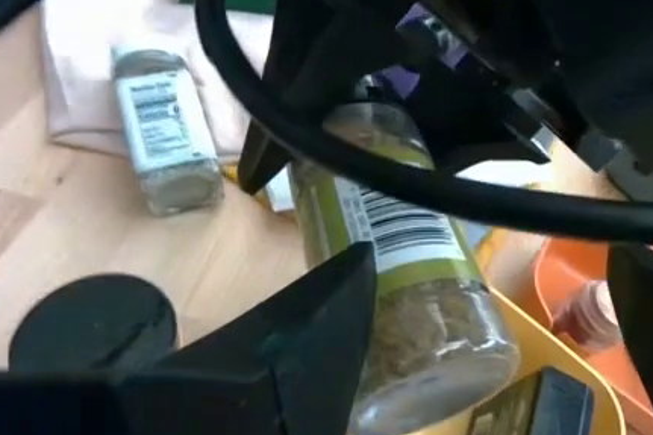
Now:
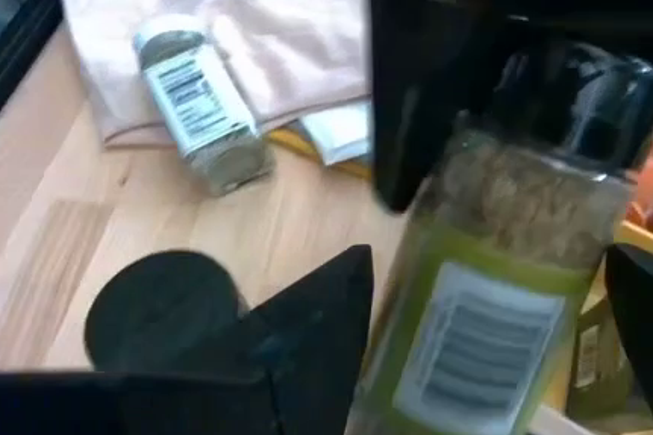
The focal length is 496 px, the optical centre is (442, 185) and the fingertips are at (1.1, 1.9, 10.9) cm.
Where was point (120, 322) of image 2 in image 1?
[50, 341]
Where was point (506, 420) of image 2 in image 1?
out of view
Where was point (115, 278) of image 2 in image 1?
[53, 292]
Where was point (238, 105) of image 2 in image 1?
[203, 134]
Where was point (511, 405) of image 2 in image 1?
out of view
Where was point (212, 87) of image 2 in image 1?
[183, 113]
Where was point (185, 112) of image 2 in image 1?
[149, 131]
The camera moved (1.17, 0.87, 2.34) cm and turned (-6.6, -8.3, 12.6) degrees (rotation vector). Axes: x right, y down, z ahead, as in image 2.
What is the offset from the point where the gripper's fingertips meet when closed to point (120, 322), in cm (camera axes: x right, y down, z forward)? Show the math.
Same point in image 1: (50, 341)
Lens distortion: small
Without the rotation = (50, 341) rotated by (6.6, 8.3, -12.6) degrees = (197, 334)
Shift in x = 197 - 120 = 77 px
Pixels from centre = 197 - 442 = -245 px
Depth = (focal length · move right - pixels from centre · move ahead) / shift = (496 · 1.17 - (-245) · 2.34) / 77 = (580.32 - (-573.3)) / 77 = 1153.62 / 77 = 15.0 cm
Right of the camera ≈ -9.9 cm
Down from the camera ≈ 4.2 cm
Offset = (right, down, depth) - fingertips = (-9.9, 4.2, 15.0) - (1.1, 1.9, 10.9) = (-11.0, 2.3, 4.1) cm
Is that point where the fingertips would close? no
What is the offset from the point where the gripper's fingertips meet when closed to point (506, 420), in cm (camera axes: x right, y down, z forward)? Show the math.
Same point in image 1: out of view, so can't triangulate
Estimated depth ≈ 9.0 cm
Right of the camera = (x - centre x) · depth / focal length = (506 - 442) · 9.0 / 496 = 1.2 cm
Down from the camera = (y - centre y) · depth / focal length = (420 - 185) · 9.0 / 496 = 4.3 cm
Offset = (right, down, depth) - fingertips = (1.2, 4.3, 9.0) - (1.1, 1.9, 10.9) = (0.1, 2.4, -1.9) cm
Is that point where the fingertips would close? maybe
